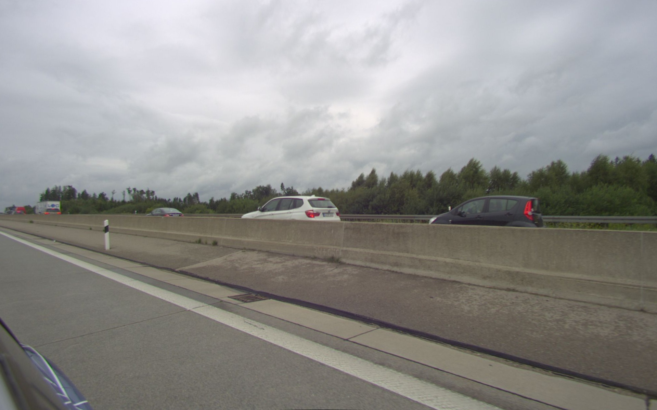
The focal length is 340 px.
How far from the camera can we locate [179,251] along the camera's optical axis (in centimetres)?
1104

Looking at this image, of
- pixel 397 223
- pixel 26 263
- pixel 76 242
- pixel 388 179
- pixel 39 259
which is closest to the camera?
pixel 397 223

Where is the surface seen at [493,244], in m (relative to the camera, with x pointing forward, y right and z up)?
(5.47, 2.73, -0.63)

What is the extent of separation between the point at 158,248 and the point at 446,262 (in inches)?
390

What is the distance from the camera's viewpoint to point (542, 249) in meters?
5.00

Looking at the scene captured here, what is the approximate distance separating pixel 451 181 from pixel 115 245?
4718 centimetres

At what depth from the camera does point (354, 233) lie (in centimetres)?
750

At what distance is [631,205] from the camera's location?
3317cm

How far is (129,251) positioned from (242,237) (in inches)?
186

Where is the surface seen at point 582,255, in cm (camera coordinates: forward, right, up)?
(467, 354, -68)

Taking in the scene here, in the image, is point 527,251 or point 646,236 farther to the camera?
point 527,251

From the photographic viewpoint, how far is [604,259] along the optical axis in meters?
4.51

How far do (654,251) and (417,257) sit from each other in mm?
3156

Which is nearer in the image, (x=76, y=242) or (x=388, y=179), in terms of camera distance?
(x=76, y=242)

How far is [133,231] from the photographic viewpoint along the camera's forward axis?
53.3 feet

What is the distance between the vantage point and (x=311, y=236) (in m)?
8.34

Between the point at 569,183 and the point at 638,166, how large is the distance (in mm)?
8051

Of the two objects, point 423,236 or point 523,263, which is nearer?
point 523,263

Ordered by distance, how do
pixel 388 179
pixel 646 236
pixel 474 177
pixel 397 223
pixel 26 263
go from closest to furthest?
1. pixel 646 236
2. pixel 397 223
3. pixel 26 263
4. pixel 474 177
5. pixel 388 179

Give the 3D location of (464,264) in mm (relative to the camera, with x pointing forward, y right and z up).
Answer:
(5671, 2351, -978)

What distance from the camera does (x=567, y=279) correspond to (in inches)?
185

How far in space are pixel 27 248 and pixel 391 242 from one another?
1595 centimetres

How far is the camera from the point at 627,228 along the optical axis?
4.40 m
